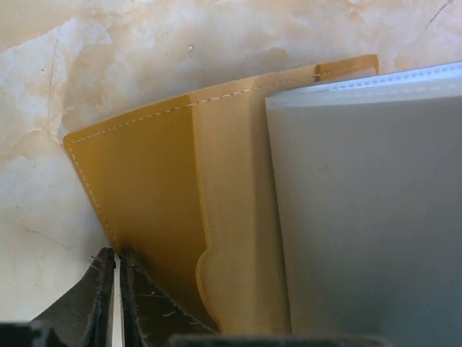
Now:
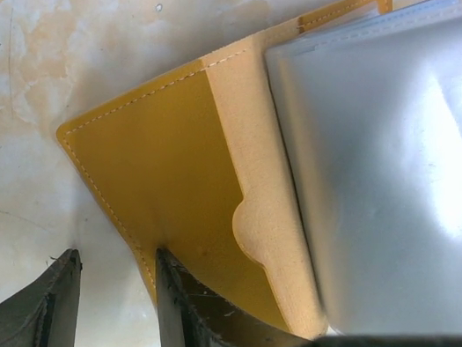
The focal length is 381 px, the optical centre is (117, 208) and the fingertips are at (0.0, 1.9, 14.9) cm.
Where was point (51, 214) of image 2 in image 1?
[76, 235]
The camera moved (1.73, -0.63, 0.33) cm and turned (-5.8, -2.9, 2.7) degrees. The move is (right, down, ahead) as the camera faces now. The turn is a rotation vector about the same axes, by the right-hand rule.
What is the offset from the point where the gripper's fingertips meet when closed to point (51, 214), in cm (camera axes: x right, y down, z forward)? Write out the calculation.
In image 1: (76, 235)
Lens distortion: small
Without the rotation = (76, 235) rotated by (5.8, 2.9, -2.7) degrees = (96, 198)
Disparity in x = 96 - 51 = 45 px
Pixels from centre = 96 - 117 = -21 px
Depth = (focal length · move right - pixels from centre · move ahead) / disparity = (381 · 1.73 - (-21) · 0.33) / 45 = (659.13 - (-6.93)) / 45 = 666.06 / 45 = 14.8 cm
Right of the camera = (x - centre x) · depth / focal length = (51 - 117) · 14.8 / 381 = -2.6 cm
Down from the camera = (y - centre y) · depth / focal length = (214 - 208) · 14.8 / 381 = 0.2 cm
Offset = (right, down, depth) - fingertips = (-2.6, 0.2, 14.8) - (0.0, 1.9, 14.9) = (-2.6, -1.7, -0.1) cm
Would the fingertips close on that exact spot? maybe
